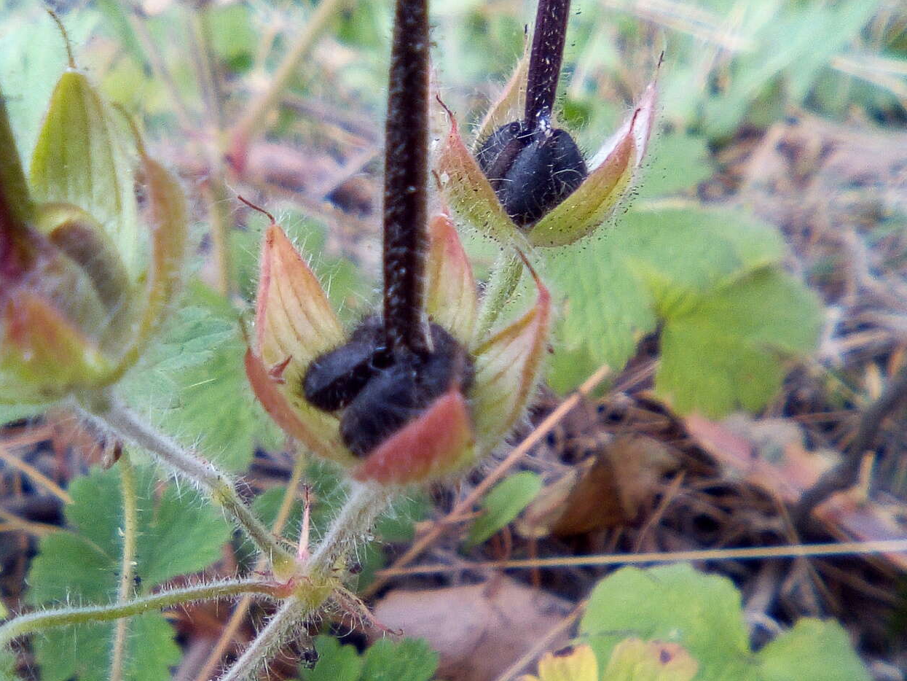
> The brown dead leaf located at column 474, row 625 is how far from the camera in meters?
~0.078 metres.
> How far does the dark seed located at column 403, row 392 sit from the seed capsule located at column 531, row 168 in meters?
~0.014 metres.
> What's the depth of the seed capsule located at column 531, row 168 in this frame in meters?
~0.048 metres.
